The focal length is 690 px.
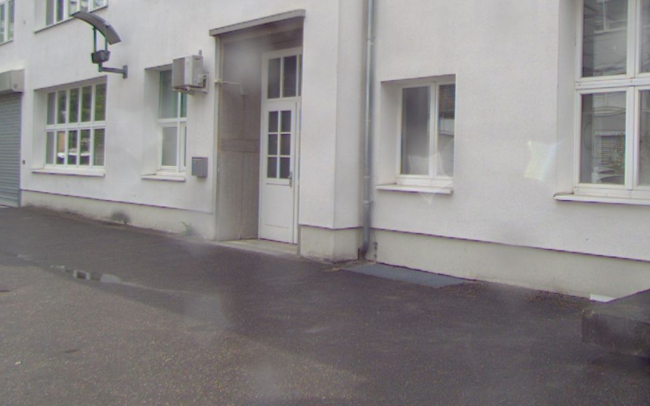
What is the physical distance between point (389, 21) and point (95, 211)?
8985 mm

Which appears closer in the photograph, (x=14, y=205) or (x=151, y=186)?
(x=151, y=186)

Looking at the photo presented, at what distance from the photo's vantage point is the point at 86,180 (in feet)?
52.0

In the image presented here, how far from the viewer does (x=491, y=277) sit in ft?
27.4

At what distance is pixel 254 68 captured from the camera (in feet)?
40.0

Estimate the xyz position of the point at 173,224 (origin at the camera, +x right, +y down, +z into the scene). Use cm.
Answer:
(-285, 38, 1306)

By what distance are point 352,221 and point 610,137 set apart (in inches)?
146

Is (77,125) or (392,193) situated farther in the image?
(77,125)

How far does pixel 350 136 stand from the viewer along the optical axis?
985cm

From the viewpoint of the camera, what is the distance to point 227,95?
11973 mm

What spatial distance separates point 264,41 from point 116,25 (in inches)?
187

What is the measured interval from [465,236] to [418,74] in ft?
7.16

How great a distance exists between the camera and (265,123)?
12245 mm

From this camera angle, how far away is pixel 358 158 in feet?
32.7

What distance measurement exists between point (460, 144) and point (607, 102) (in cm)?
180

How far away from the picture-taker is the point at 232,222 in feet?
40.0

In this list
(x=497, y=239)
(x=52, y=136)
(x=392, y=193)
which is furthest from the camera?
(x=52, y=136)

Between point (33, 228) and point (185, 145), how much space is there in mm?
3310

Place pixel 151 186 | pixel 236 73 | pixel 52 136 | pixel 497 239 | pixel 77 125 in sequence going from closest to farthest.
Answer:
pixel 497 239 → pixel 236 73 → pixel 151 186 → pixel 77 125 → pixel 52 136

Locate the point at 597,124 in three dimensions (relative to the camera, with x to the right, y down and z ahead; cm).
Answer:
(349, -96, 865)

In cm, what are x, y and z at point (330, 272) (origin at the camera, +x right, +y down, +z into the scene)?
(9, 93, 973)

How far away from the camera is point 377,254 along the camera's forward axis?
9.83 meters
